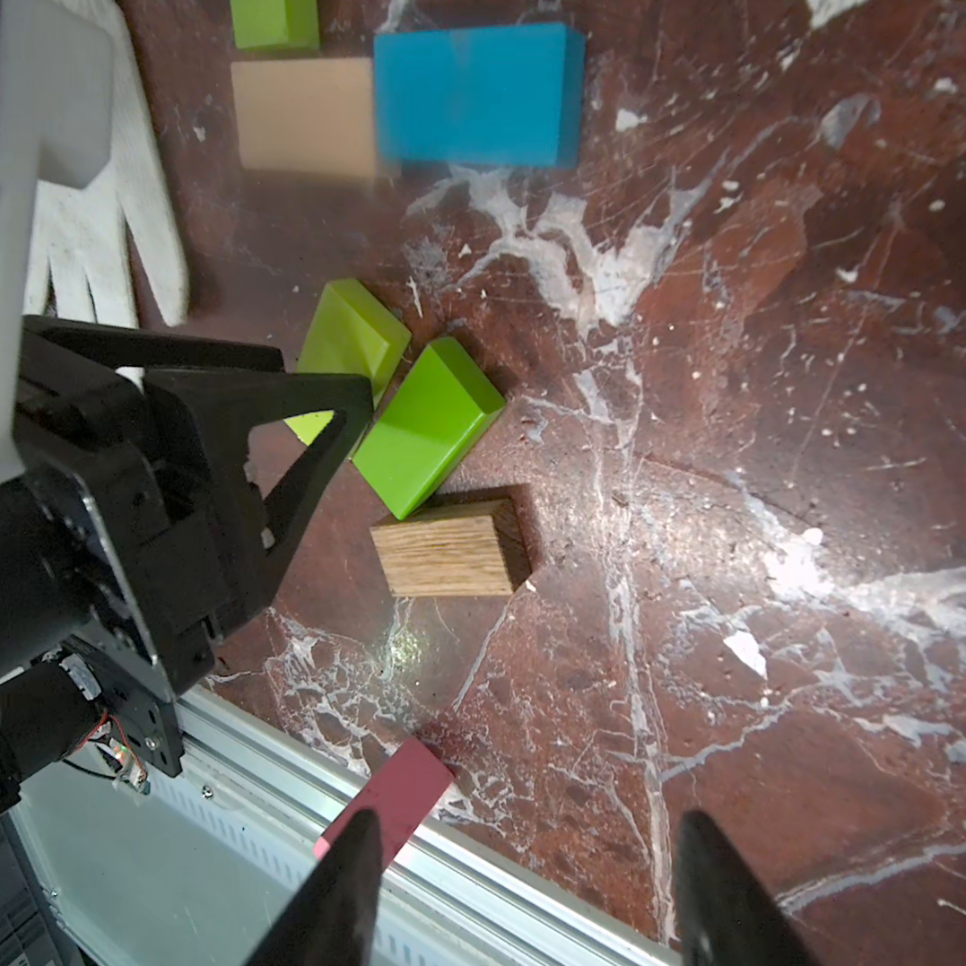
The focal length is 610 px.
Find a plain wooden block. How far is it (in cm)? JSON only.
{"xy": [452, 551], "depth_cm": 22.1}
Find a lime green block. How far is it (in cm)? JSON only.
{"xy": [447, 402], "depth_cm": 19.9}
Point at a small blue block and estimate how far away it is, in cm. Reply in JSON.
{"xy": [476, 91], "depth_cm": 16.2}
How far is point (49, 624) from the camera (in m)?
0.142
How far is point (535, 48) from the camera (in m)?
0.152
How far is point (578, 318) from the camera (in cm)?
18.4
